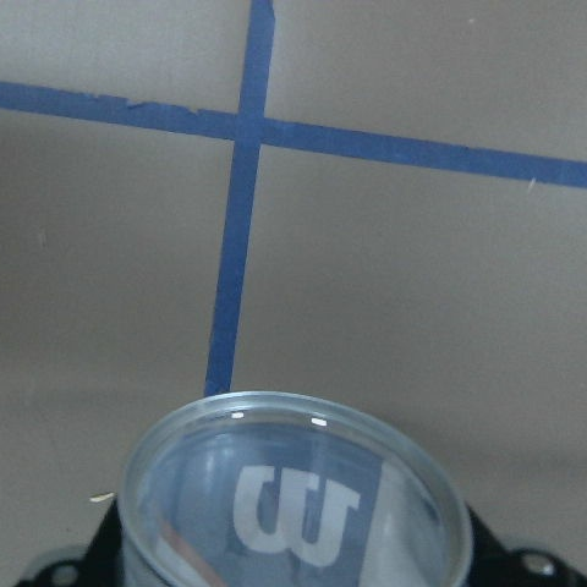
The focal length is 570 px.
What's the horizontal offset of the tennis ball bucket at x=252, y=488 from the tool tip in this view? 7 mm left
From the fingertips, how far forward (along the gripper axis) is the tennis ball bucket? roughly 16 mm
